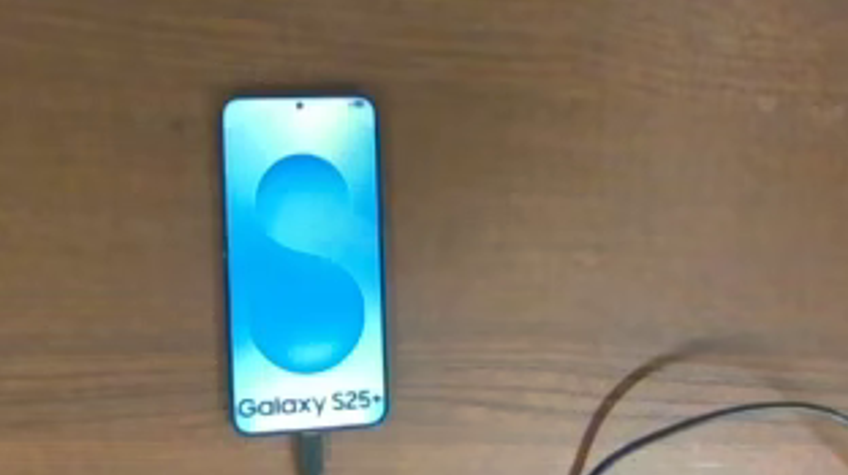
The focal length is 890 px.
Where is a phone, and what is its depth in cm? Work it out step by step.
Pixel: (305, 332)
Endpoints: (300, 95), (309, 429)
Span in pixels = √((309 - 300)² + (429 - 95)²) = 334 px
Physical span ≈ 15.7 cm
Depth = focal length × physical span / span in pixels = 890 × 15.7 / 334 = 41.8 cm
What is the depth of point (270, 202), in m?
0.412
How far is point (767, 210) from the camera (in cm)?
47.2
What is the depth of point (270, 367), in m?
0.414
